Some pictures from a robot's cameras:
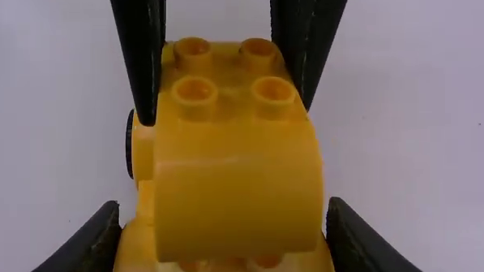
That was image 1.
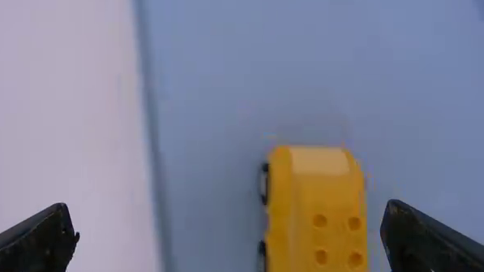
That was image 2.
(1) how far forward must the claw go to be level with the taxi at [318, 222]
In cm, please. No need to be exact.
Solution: Still 5 centimeters.
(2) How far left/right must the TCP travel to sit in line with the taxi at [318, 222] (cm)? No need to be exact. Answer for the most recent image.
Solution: 5 centimeters to the right, more or less.
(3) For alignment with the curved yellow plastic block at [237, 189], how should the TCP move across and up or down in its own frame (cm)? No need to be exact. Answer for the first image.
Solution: The move is 0 centimeters to the right and 3 centimeters up.
